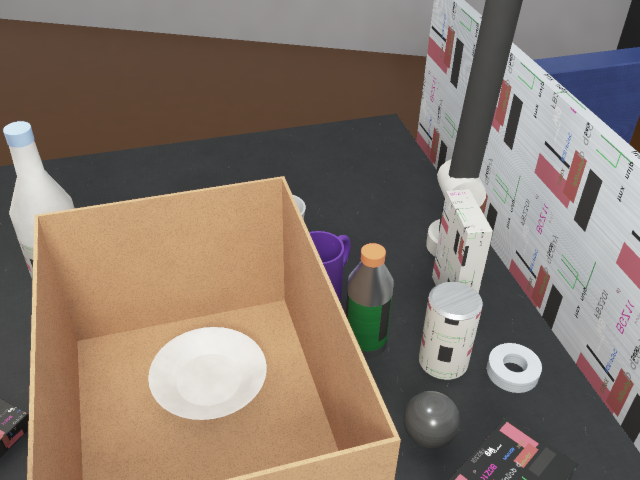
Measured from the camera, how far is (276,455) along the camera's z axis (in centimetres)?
81.6

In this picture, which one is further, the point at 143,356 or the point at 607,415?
the point at 143,356

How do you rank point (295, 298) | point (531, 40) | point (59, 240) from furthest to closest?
point (531, 40) > point (295, 298) > point (59, 240)

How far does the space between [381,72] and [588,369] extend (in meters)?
2.369

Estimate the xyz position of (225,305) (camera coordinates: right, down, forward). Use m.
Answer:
(-0.134, 0.093, 0.984)

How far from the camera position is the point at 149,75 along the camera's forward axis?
3.117m

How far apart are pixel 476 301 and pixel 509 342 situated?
14.8cm

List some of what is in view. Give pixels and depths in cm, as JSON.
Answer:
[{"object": "bottle", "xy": [370, 300], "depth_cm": 86.3}, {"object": "can", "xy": [449, 330], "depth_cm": 84.5}]

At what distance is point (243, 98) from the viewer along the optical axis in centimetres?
297.1

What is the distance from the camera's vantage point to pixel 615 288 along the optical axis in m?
0.920

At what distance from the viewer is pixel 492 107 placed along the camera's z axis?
3.044 ft

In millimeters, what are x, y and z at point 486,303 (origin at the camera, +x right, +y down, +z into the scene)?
(245, 94, 1018)

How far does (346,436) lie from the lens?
76.7 centimetres

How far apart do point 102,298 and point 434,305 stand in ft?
1.415

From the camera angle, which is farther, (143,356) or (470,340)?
(143,356)

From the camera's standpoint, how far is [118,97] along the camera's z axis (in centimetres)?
295.9

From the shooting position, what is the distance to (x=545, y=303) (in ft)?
3.606

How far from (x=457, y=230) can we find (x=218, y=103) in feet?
7.143
